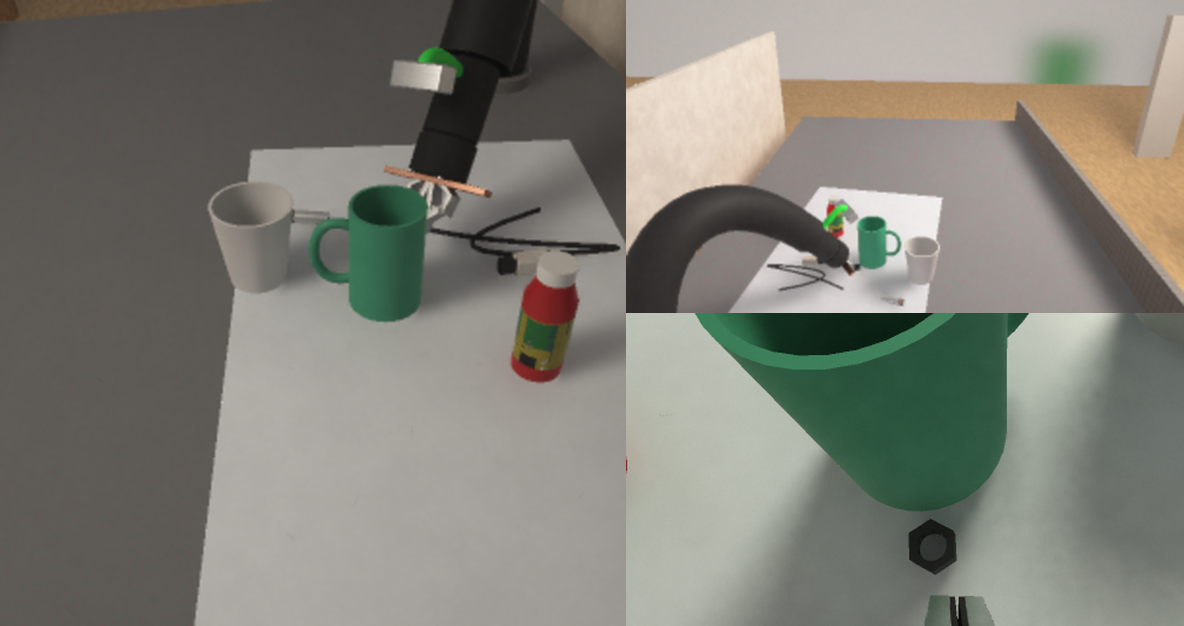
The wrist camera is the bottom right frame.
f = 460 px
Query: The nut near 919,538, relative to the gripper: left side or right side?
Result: Left
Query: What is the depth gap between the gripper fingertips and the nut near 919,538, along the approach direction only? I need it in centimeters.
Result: 3.9 cm
